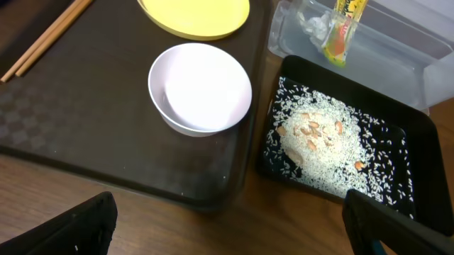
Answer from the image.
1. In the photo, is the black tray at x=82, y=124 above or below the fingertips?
Above.
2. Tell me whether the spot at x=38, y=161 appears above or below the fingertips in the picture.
Above.
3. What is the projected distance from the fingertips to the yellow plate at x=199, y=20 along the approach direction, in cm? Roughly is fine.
33 centimeters.
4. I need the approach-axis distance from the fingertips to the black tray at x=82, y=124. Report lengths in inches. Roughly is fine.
6 inches.
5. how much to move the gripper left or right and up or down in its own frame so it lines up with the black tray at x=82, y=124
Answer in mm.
Left 162 millimeters; down 34 millimeters.
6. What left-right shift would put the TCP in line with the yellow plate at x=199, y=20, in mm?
Left 42 millimeters.
